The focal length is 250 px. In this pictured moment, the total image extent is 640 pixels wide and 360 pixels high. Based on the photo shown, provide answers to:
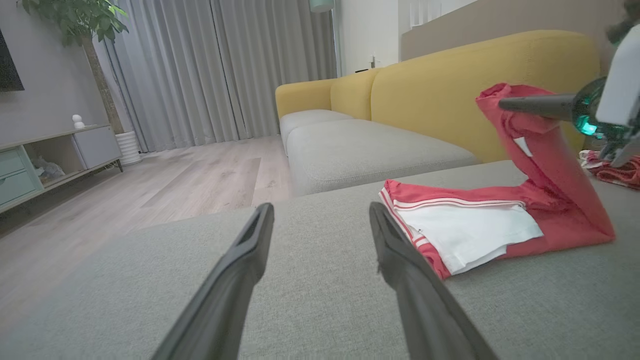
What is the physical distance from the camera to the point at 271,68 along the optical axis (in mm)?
3350

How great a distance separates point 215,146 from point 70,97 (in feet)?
4.811

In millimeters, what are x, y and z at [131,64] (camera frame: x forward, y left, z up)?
(3028, 2415, 1624)

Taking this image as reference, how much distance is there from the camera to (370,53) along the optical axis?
7.461 ft

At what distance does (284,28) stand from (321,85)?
1213 mm

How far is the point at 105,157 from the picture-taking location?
7.291 ft

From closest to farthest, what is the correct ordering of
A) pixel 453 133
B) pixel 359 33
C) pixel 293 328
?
pixel 293 328, pixel 453 133, pixel 359 33

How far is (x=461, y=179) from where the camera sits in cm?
45.3

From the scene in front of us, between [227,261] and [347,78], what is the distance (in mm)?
2334

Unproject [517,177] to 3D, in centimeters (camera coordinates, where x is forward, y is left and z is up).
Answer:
(43.7, -36.1, 2.5)

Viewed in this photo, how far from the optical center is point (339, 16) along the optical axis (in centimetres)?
296.1

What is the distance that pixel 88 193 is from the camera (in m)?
1.911

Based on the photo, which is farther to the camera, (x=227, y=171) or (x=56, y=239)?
(x=227, y=171)

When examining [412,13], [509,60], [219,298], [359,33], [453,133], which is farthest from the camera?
[359,33]

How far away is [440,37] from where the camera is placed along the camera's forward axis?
1.332 m

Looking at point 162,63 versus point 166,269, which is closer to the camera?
point 166,269

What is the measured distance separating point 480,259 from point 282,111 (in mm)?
2786

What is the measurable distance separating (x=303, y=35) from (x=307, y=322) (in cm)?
380.0

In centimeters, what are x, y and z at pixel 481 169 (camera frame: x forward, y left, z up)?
(50.7, -34.0, 4.4)

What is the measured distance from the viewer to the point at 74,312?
257 mm

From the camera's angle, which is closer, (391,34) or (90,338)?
(90,338)

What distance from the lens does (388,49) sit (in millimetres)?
1916

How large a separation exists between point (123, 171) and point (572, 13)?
3.392 meters
